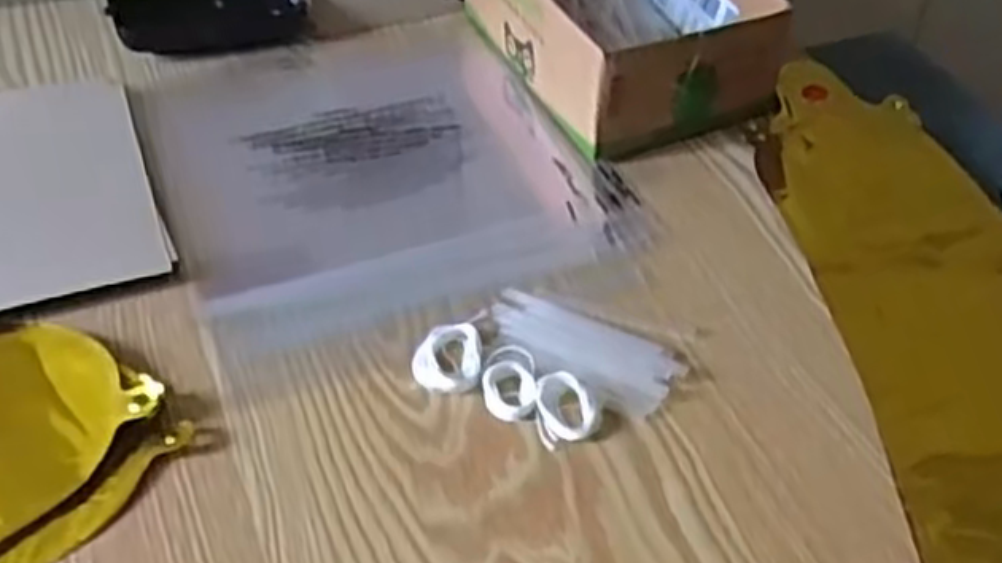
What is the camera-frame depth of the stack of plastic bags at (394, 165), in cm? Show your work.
Edges: (197, 300), (636, 194)
Physical size parallel to the image plane ≈ 24.8 cm
Size in the image = √((636 − 197)² + (300 − 194)²) = 452 px
Focal length ≈ 1070 px
Distance from the camera = focal length × physical size / size in the image = 1070 × 24.8 / 452 = 58.7 cm
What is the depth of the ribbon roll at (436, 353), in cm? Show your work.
Edges: (411, 360), (482, 360)
Physical size parallel to the image plane ≈ 3.1 cm
Size in the image = 482 − 411 = 71 px
Distance from the camera = focal length × physical size / size in the image = 1070 × 3.1 / 71 = 46.7 cm
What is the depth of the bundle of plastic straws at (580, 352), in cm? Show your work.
Edges: (500, 293), (668, 393)
Physical size parallel to the image plane ≈ 8.9 cm
Size in the image = √((668 − 500)² + (393 − 293)²) = 196 px
Distance from the camera = focal length × physical size / size in the image = 1070 × 8.9 / 196 = 48.6 cm
